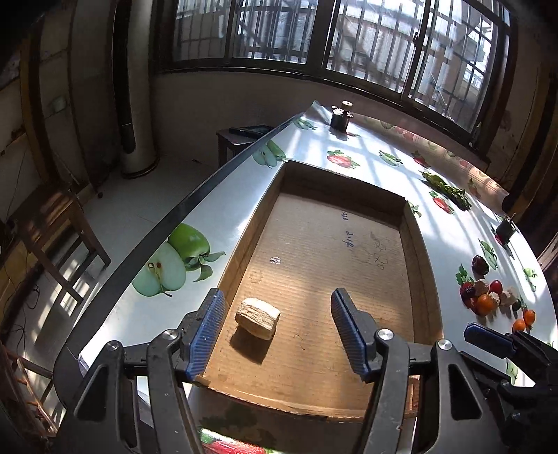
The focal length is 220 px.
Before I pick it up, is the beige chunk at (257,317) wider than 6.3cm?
No.
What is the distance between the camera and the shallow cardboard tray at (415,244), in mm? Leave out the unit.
242
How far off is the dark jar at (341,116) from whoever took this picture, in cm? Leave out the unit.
56.4
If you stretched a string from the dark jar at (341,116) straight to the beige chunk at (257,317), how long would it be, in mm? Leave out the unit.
627
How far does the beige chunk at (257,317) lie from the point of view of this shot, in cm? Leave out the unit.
15.1
